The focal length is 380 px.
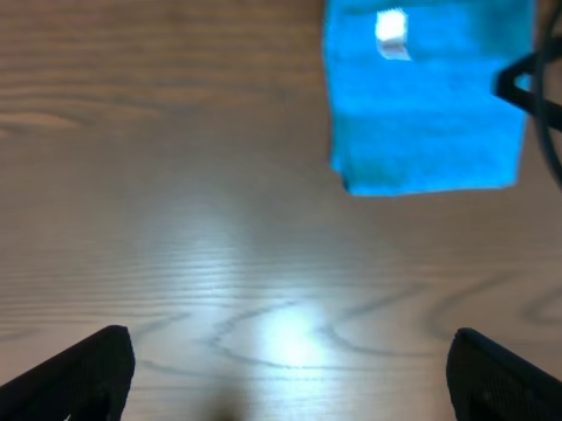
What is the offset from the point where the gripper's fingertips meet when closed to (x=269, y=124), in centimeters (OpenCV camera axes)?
(-1.0, -10.5, 21.9)

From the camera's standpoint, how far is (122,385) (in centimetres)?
9.2

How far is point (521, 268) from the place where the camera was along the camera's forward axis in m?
0.35

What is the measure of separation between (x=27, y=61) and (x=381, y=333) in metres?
0.39

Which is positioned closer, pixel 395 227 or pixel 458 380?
pixel 458 380

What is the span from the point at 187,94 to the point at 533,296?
0.36 metres

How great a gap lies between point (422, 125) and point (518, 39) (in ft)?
0.30

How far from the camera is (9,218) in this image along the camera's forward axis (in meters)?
0.33

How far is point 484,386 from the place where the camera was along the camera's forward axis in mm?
76

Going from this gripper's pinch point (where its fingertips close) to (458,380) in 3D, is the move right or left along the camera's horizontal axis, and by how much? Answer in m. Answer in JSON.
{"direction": "right", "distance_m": 0.041}

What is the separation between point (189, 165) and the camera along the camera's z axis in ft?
1.06

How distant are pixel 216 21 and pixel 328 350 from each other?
307mm

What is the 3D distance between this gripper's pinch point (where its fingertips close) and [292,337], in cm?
28.3

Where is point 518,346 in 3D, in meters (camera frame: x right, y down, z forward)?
(0.232, 0.134, 0.366)

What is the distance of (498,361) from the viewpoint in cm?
7.2

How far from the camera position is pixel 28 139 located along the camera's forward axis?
0.32 meters

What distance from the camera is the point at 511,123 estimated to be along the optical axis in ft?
0.94

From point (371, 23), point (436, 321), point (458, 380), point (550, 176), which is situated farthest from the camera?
point (436, 321)

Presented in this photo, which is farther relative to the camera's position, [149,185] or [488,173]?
[149,185]

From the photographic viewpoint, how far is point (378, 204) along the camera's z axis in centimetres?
33.1

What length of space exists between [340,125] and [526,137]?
0.535ft

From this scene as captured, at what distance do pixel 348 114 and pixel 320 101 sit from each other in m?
0.03

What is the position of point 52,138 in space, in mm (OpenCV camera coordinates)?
(-190, -60, 316)

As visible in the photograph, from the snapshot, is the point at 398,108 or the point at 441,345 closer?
the point at 398,108

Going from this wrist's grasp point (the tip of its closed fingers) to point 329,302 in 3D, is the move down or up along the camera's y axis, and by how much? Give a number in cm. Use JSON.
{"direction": "down", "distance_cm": 5.2}

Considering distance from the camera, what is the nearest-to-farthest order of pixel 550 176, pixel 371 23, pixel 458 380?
1. pixel 458 380
2. pixel 371 23
3. pixel 550 176

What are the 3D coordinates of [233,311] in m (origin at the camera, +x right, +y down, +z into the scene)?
(-0.045, 0.095, 0.357)
